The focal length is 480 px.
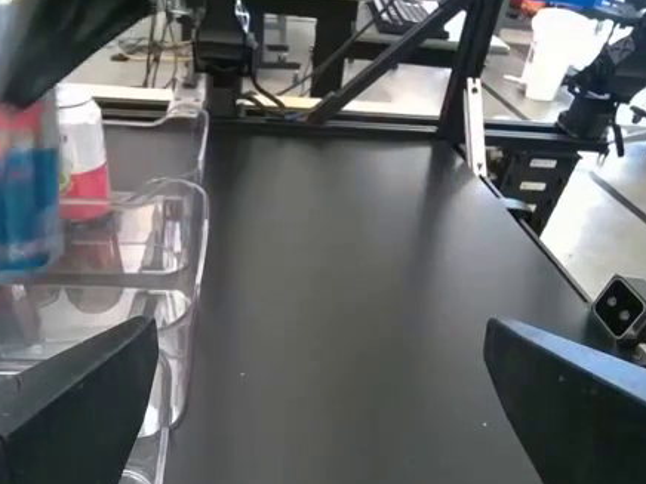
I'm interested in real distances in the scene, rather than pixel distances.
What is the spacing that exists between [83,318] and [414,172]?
456 mm

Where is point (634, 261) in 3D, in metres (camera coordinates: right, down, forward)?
(1.494, 0.094, 2.401)

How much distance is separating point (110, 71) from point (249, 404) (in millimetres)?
3539

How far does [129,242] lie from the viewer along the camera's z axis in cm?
45.7

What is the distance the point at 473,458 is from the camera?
0.316m

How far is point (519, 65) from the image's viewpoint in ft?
15.935

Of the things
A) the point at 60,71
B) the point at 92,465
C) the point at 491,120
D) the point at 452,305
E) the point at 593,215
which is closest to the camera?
the point at 92,465

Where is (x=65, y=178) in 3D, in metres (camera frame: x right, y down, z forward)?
(-0.247, -0.061, 0.445)

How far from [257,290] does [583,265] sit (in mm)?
2289

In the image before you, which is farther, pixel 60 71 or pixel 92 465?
pixel 60 71

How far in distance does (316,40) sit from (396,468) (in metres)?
1.168

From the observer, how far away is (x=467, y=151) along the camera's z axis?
0.728m

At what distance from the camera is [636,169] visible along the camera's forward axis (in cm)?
336.0

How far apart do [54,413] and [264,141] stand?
0.652 meters

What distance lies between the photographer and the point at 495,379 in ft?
0.349

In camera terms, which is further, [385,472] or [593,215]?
[593,215]

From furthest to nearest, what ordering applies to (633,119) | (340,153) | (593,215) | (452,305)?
(633,119)
(593,215)
(340,153)
(452,305)

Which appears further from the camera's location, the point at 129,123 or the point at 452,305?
the point at 129,123

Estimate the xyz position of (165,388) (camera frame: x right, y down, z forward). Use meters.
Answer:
(-0.110, 0.102, 0.325)

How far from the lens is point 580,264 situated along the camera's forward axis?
91.84 inches

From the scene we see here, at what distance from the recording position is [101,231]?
465 mm

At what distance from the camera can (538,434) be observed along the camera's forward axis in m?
0.091

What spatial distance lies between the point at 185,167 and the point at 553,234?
7.699 ft
